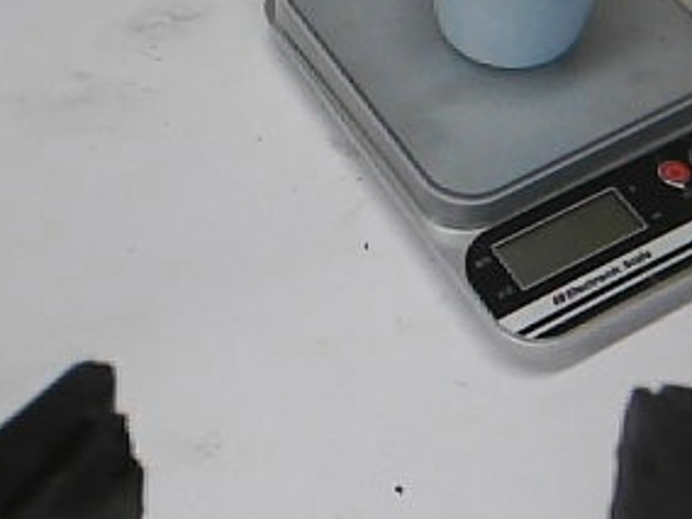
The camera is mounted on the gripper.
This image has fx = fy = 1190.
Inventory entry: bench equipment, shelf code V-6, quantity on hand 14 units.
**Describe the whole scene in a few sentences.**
A silver electronic scale with a black control panel sits on a white, slightly marked surface, and the base of a light blue, rounded object rests on its platform. The scale's display looks blank, and a red button is visible beside it. Dark gripper fingers show at the lower left and lower right corners.

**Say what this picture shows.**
It shows a close view of an electronic scale on a white surface with a light blue object on top, seen between two dark gripper fingers.

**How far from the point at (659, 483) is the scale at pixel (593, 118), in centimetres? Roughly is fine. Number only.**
34

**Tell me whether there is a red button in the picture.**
Yes, there is a red button near the right edge.

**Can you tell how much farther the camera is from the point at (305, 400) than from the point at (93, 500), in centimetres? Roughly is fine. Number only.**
31

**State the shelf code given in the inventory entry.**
Shelf code V-6

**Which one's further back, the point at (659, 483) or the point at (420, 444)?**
point at (420, 444)

